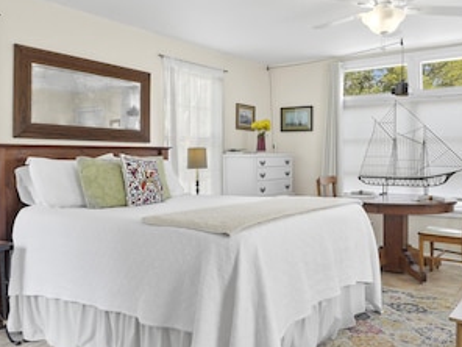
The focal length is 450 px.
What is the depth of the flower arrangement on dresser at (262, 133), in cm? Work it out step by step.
Edges: (262, 118), (262, 151)
Real size ≈ 39.5 cm
Size in pixels = 151 − 118 = 33 px
Distance from the camera = focal length × real size / size in pixels = 450 × 39.5 / 33 = 538.6 cm
